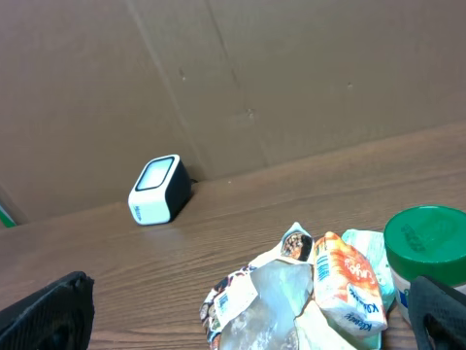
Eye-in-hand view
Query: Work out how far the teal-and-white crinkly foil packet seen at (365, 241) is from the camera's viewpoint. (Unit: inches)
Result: 12.4 in.
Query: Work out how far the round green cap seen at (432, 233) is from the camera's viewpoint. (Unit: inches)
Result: 9.1 in.
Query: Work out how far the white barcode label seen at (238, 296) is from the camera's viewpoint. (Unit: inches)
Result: 12.5 in.
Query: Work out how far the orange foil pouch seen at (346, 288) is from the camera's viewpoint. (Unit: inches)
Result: 9.6 in.
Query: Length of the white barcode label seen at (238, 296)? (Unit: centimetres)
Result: Best guess, 4.7 cm.
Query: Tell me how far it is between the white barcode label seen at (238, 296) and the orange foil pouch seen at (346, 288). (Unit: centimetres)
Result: About 12.0 cm.
